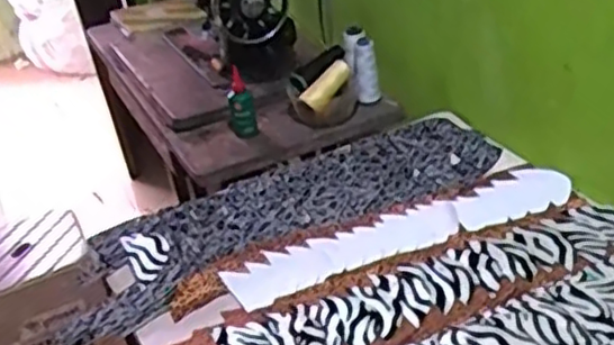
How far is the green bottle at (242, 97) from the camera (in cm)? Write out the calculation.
Opposite edges: (234, 64), (245, 138)
Actual size ≈ 12.7 cm
Size in pixels = sqrt((245 - 234)^2 + (138 - 64)^2) = 75 px
Focal length ≈ 750 px
Depth = focal length * actual size / size in pixels = 750 * 12.7 / 75 = 127.0 cm
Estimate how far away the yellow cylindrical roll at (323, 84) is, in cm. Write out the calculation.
Opposite edges: (348, 65), (307, 106)
Actual size ≈ 10.0 cm
Size in pixels = sqrt((348 - 307)^2 + (106 - 65)^2) = 58 px
Depth = focal length * actual size / size in pixels = 750 * 10.0 / 58 = 129.3 cm
